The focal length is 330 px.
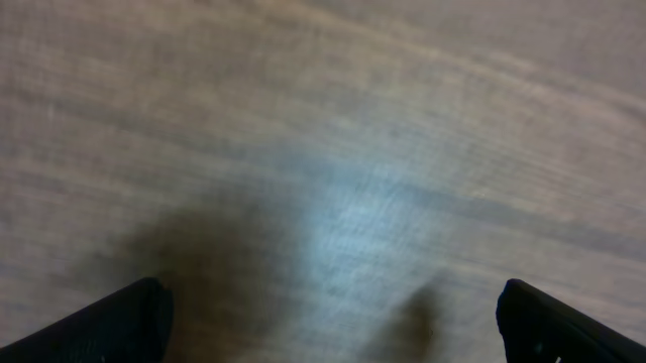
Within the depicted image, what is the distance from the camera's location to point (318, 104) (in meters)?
0.136

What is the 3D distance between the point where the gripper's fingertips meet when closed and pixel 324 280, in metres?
0.025

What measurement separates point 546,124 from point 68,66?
0.203 meters

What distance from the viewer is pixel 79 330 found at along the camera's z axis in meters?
0.063

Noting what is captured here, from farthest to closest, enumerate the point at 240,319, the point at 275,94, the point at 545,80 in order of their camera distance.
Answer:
1. the point at 545,80
2. the point at 275,94
3. the point at 240,319

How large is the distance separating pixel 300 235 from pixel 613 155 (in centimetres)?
15.2

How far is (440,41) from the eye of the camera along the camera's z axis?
15.2 cm

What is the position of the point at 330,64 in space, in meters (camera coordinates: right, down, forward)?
(0.003, -0.051, 0.141)

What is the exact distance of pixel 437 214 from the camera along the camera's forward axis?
133 millimetres

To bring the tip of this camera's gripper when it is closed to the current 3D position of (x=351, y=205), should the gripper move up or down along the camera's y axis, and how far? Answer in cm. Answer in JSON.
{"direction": "up", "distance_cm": 2.5}

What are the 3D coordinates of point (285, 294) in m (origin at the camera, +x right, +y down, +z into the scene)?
(-0.014, 0.040, 0.117)

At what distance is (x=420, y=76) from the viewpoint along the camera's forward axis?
5.76 inches

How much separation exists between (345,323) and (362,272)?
1.9 cm

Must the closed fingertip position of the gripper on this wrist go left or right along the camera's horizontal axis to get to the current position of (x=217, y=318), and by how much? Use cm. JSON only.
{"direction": "left", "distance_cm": 3.6}

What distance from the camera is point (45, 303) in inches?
4.18

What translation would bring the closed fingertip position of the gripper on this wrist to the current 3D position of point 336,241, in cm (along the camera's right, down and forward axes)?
(0.6, -1.2, 2.9)

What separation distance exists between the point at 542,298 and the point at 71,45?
0.177 m

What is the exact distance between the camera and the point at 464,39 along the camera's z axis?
155 mm

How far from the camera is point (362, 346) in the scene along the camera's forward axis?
11.8 centimetres

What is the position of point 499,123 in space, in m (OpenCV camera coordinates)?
(0.079, -0.027, 0.147)

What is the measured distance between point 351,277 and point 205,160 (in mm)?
70

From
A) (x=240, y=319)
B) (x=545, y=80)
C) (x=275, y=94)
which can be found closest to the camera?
(x=240, y=319)

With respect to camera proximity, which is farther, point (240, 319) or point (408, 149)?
point (408, 149)

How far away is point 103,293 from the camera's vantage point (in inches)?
4.30

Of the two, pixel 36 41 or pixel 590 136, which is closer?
pixel 36 41

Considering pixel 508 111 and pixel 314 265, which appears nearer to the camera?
pixel 314 265

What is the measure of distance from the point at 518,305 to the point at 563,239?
75 millimetres
